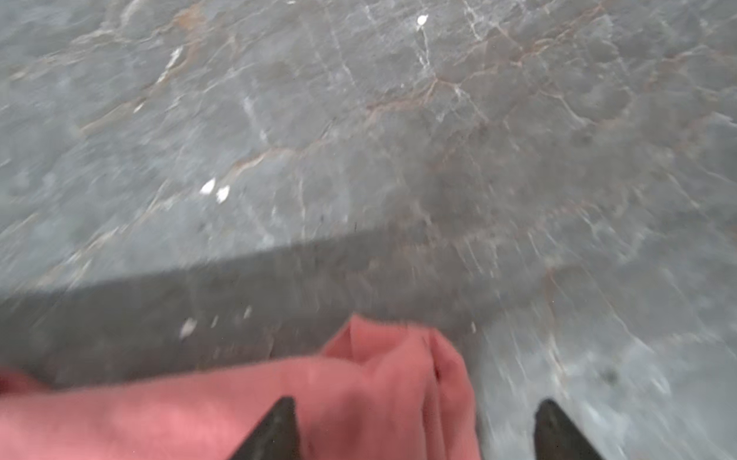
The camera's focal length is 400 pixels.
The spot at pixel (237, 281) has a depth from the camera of 6.7 inches.
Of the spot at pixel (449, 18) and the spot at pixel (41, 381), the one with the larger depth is the spot at pixel (41, 381).
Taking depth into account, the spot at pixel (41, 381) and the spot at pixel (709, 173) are 10.8 inches apart.
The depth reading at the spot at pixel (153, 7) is 7.4 inches.
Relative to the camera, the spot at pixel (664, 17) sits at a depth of 5.2 inches.
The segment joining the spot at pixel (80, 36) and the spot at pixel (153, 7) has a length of 1.5 inches.
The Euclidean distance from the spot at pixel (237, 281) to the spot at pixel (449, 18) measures 5.2 inches.
